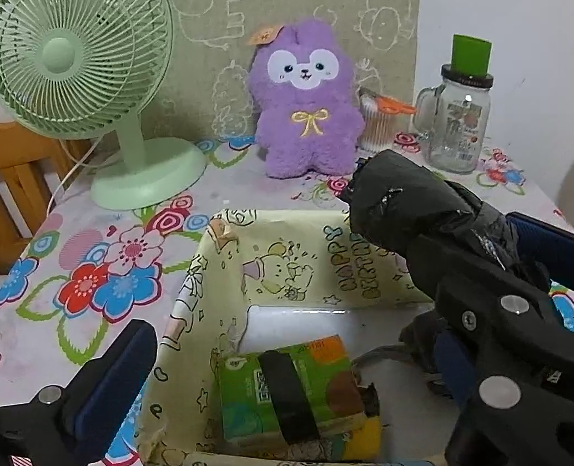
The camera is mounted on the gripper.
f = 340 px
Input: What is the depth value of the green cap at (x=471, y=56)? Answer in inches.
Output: 13.0 in
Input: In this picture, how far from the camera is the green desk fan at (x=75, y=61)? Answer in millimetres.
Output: 237 mm
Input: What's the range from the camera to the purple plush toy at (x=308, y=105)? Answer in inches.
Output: 15.2 in
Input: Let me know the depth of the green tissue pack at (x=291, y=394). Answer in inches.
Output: 6.5 in
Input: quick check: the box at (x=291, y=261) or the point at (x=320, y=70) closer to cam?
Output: The box at (x=291, y=261)
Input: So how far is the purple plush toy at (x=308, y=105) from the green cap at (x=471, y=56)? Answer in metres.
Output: 0.216 m
